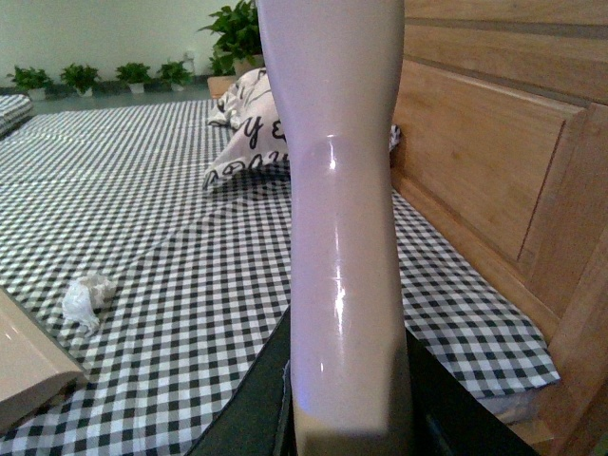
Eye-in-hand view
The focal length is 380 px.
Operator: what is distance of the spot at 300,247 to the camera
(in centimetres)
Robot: I'd say 8.0 cm.
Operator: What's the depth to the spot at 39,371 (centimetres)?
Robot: Looks like 35.4 cm.
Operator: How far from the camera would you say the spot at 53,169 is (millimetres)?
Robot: I'd say 882 mm.
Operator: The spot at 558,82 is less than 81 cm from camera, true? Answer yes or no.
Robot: Yes
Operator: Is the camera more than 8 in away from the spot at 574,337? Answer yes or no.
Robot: Yes
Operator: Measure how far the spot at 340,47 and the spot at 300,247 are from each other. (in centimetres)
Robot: Roughly 4.8 cm.
